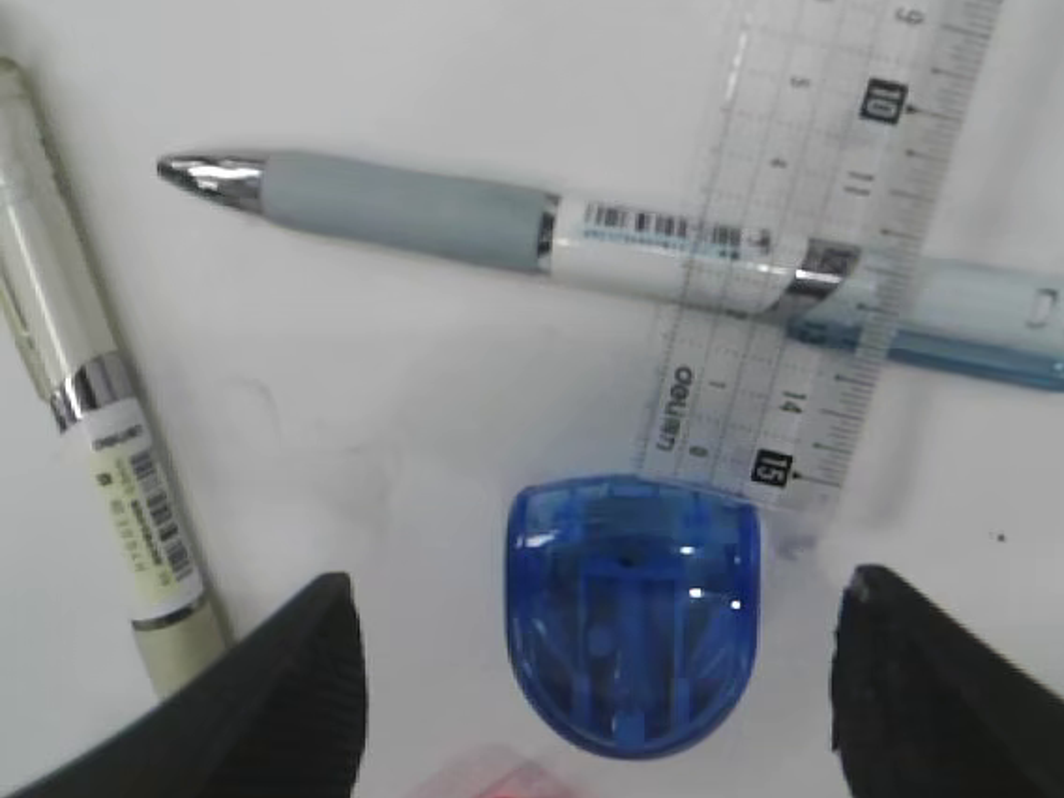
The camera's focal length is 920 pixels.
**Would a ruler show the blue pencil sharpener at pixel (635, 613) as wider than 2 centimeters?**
yes

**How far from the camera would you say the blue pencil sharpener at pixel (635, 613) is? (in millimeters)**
132

